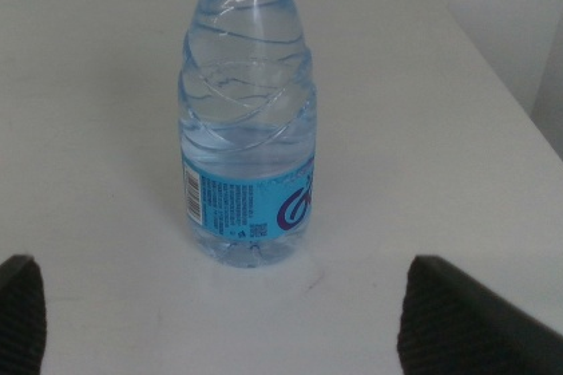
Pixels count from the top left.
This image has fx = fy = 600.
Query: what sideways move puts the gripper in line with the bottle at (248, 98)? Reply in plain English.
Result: The lateral offset of the bottle at (248, 98) from the gripper fingertips is 0.6 inches to the right.
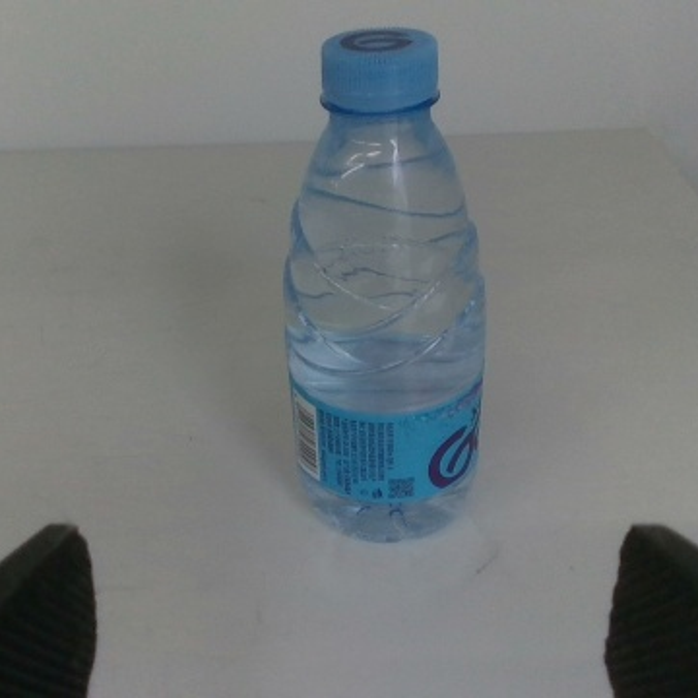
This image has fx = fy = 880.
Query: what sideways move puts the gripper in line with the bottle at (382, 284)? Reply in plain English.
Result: The lateral offset of the bottle at (382, 284) from the gripper fingertips is 0.5 inches to the right.
